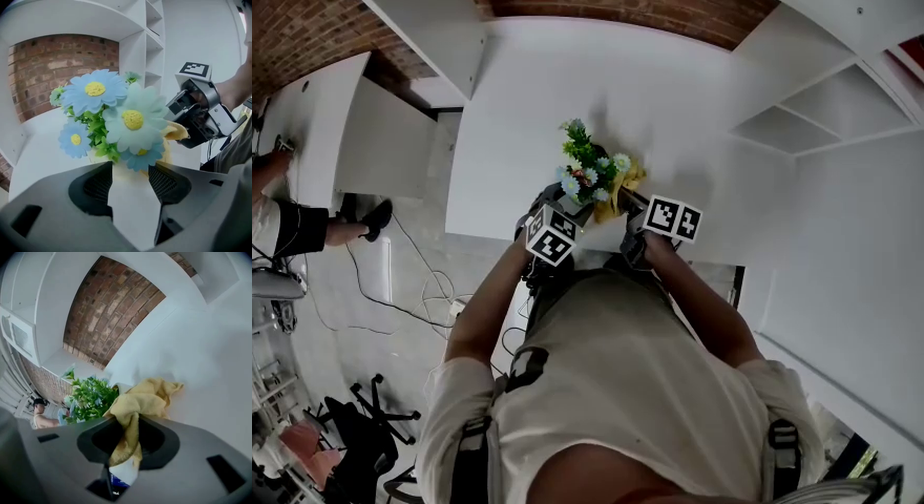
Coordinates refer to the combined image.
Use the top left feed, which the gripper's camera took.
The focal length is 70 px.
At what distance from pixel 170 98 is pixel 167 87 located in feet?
0.335

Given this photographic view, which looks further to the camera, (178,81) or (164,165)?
(178,81)

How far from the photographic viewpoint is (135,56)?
35.6 centimetres

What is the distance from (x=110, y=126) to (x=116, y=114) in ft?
0.040

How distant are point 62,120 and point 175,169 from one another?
51.0 centimetres

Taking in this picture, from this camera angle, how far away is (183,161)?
0.508 ft

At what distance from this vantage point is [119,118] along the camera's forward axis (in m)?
0.066

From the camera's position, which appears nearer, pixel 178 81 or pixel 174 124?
pixel 174 124

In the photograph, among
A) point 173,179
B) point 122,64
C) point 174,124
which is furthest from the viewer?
point 122,64

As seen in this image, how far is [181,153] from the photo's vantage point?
0.581 feet

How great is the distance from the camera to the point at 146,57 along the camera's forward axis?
20.72 inches

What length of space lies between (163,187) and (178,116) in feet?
0.328

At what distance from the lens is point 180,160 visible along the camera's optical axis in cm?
15.9

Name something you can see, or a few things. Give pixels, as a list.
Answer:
- white flower pot (126, 170)

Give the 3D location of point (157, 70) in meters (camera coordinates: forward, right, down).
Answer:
(0.525, 0.266, -0.485)

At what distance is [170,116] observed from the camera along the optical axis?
0.111m

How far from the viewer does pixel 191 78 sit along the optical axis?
83 millimetres

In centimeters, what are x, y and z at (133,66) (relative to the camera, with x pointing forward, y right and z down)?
(39.9, 4.1, -38.0)
